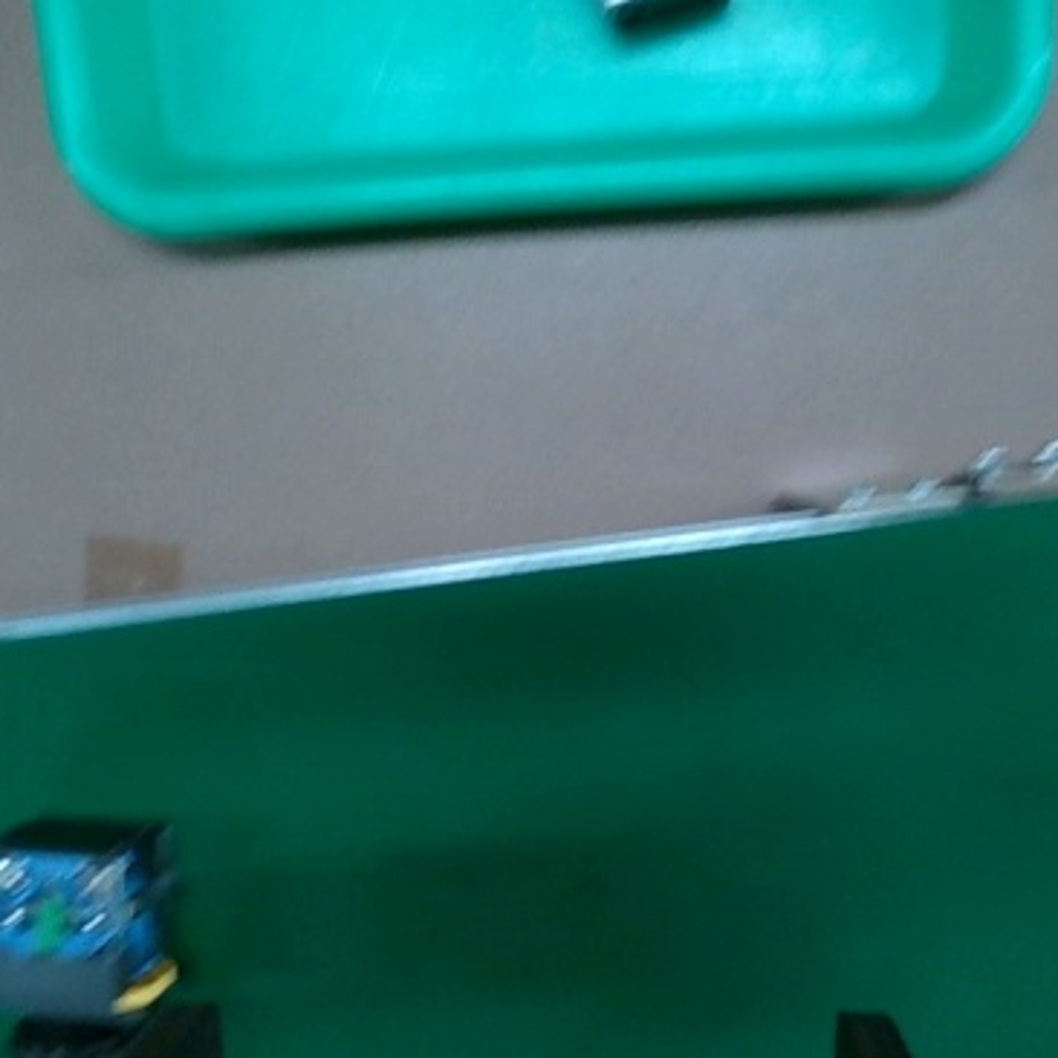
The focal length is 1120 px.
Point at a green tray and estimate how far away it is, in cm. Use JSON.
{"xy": [261, 117], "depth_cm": 30.2}
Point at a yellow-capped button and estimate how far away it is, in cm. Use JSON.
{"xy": [59, 926], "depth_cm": 25.7}
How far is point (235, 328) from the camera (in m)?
0.315
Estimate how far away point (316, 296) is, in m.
0.312
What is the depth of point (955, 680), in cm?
26.0
